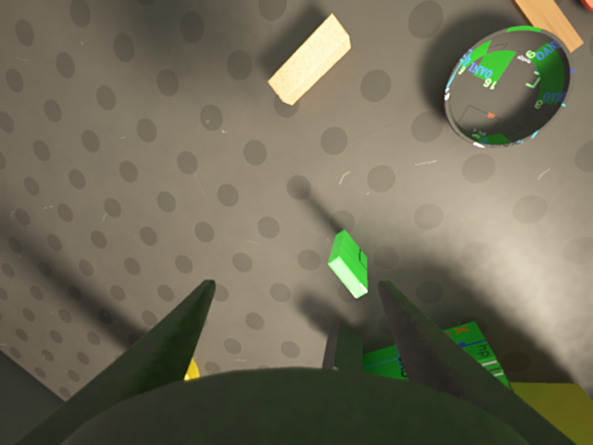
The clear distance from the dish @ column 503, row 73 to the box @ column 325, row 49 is 6.8 centimeters.
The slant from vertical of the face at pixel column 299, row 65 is 90°.
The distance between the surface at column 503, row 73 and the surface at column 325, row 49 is 11.6 centimeters.
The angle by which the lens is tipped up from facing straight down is 22°.
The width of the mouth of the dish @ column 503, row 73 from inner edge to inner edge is 6.3 centimeters.
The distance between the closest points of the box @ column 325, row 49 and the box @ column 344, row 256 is 11.2 centimeters.
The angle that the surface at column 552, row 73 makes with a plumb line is 24°.
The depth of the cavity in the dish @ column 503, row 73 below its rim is 1.7 centimeters.
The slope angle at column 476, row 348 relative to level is 90°.
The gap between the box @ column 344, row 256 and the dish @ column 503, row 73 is 10.6 centimeters.
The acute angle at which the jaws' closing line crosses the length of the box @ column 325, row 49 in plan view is 40°.
